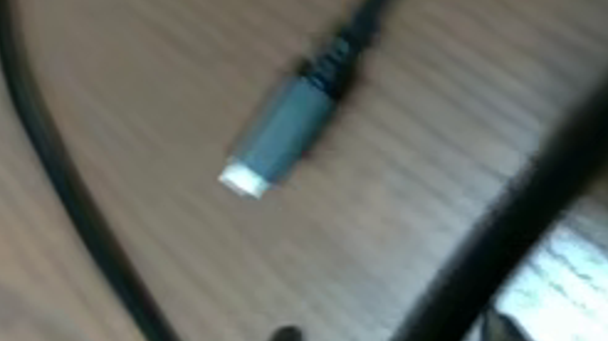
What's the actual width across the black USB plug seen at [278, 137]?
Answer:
~1.1 cm
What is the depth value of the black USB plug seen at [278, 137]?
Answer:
~14.7 cm
